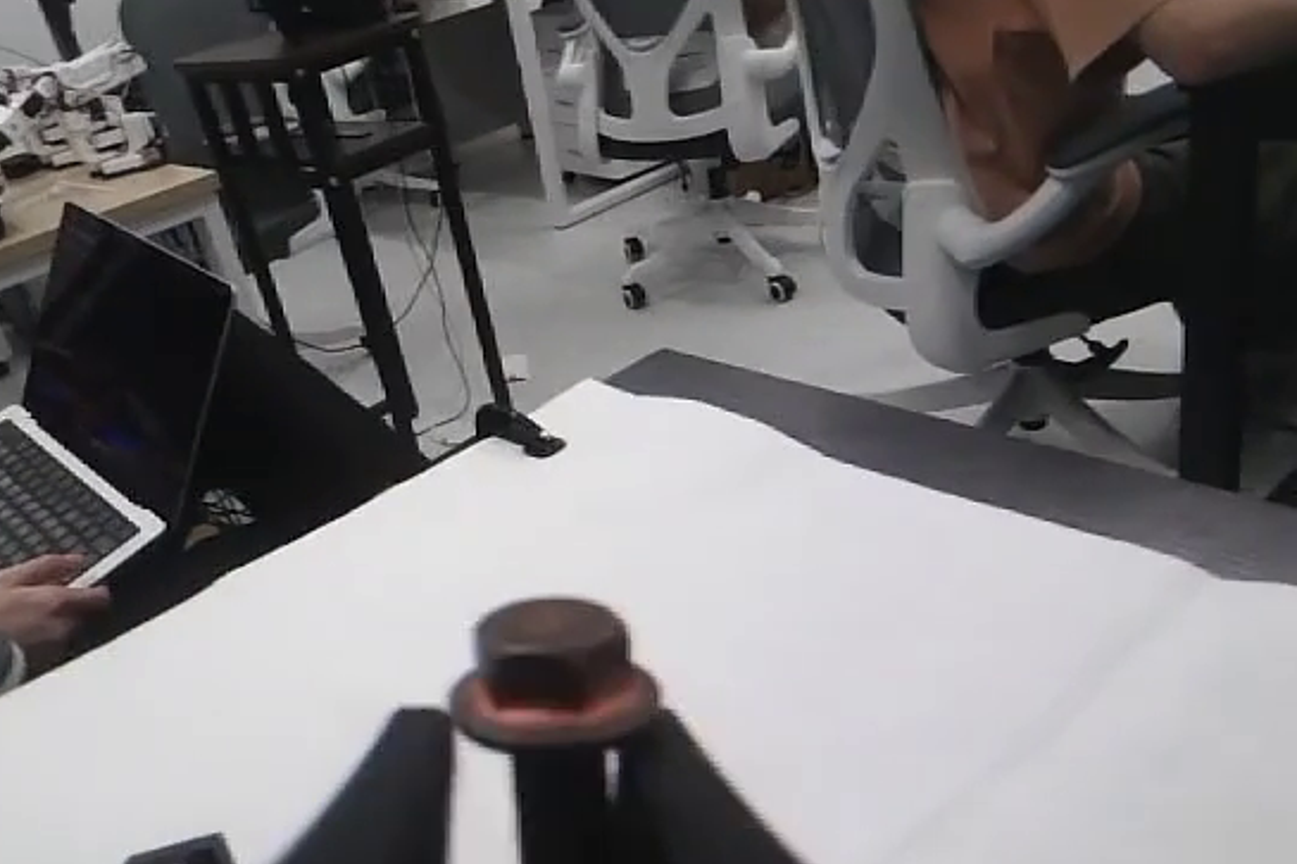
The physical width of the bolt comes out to 1.5 centimetres.
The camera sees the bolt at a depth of 10.9 centimetres.
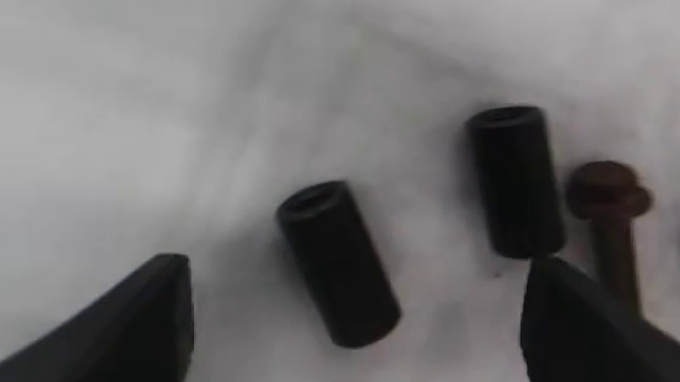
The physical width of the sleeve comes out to 1.8 centimetres.
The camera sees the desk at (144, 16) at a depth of 12.7 centimetres.
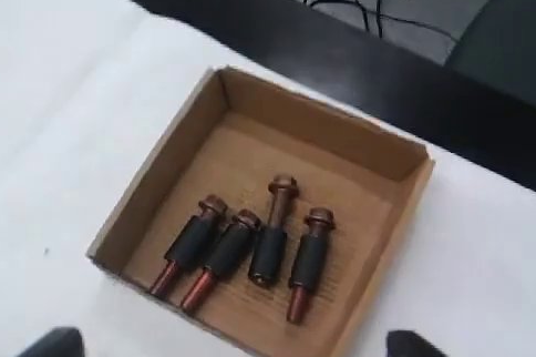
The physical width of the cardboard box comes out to 15.8 centimetres.
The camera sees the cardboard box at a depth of 34.7 centimetres.
